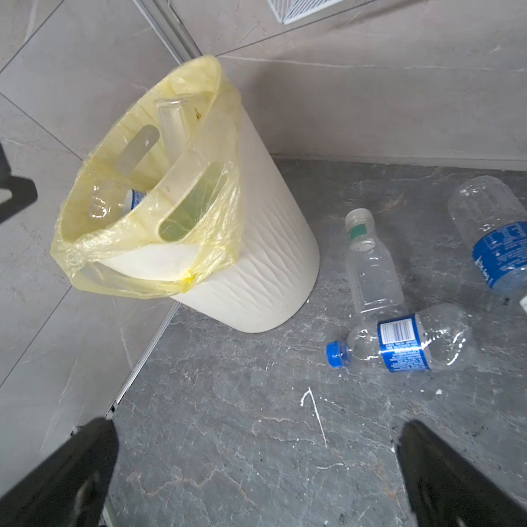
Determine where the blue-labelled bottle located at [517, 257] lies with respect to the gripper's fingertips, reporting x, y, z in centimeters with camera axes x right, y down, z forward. (25.8, -5.6, 19.7)
